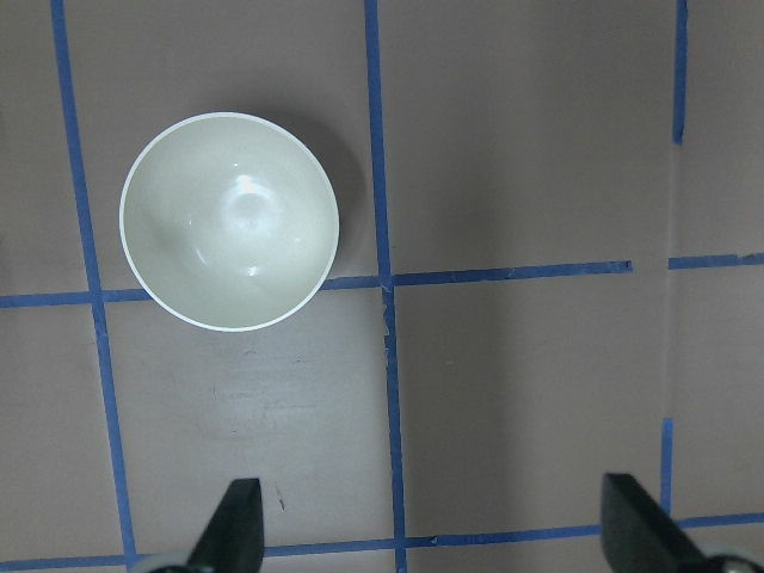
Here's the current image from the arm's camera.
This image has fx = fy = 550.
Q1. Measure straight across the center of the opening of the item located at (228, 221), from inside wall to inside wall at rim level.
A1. 14.3 cm

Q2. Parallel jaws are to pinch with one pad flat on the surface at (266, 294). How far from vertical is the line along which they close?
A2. 65 deg

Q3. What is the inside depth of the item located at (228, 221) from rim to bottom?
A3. 6.8 cm

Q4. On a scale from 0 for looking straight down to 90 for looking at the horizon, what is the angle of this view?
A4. 9 deg

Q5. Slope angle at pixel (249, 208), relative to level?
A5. 7 deg

